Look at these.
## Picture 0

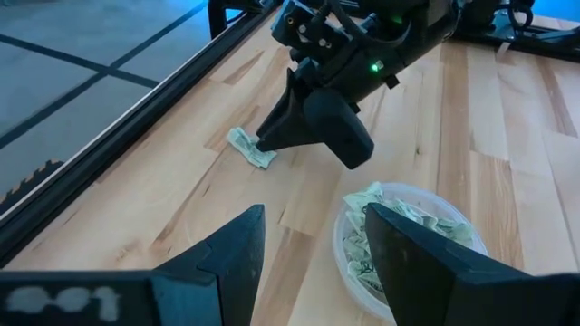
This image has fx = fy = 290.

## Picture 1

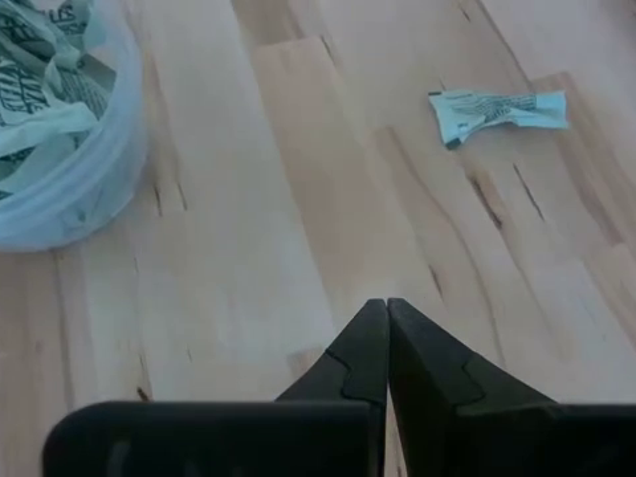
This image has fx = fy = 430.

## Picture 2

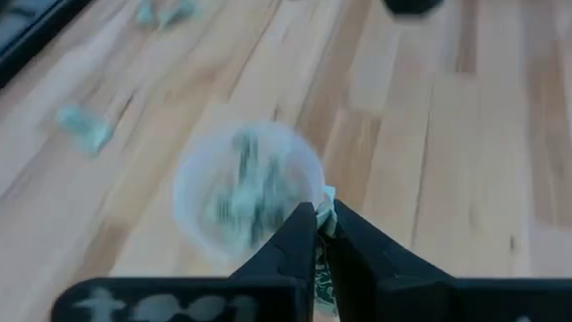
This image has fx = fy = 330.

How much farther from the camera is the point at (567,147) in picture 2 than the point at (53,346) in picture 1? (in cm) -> 13.1 cm
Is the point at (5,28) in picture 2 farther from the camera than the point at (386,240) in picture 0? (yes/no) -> Yes
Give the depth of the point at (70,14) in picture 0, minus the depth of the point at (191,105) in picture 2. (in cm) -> 198.8 cm
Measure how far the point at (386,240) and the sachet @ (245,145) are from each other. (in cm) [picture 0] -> 24.8 cm
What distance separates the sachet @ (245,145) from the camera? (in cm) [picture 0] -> 31.9 cm
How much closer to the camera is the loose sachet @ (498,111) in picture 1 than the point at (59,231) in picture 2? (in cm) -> 8.3 cm
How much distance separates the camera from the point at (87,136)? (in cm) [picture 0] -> 144.8 cm
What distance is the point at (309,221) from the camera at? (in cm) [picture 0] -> 27.1 cm
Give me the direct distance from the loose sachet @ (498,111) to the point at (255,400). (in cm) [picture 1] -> 16.2 cm
